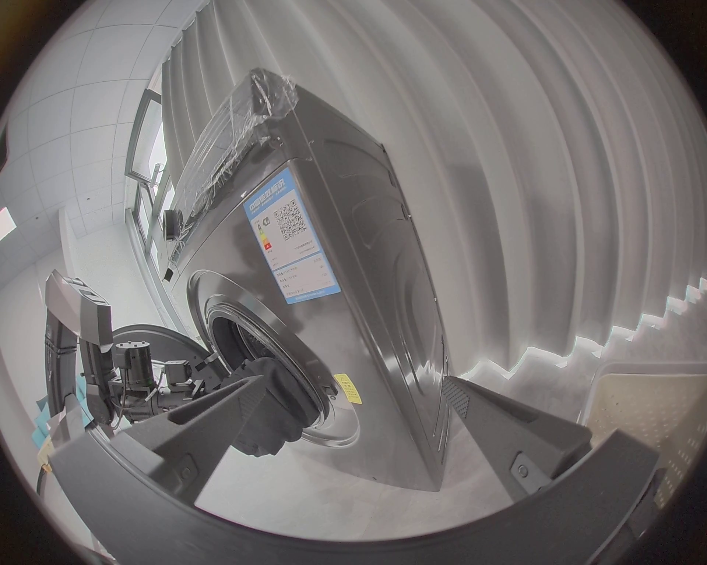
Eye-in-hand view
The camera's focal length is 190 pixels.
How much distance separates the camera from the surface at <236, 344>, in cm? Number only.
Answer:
43.6
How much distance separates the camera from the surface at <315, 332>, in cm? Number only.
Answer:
19.0
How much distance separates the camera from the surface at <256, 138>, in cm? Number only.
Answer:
12.1
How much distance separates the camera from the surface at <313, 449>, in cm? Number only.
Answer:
42.6
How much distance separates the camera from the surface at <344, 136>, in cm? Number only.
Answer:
21.9
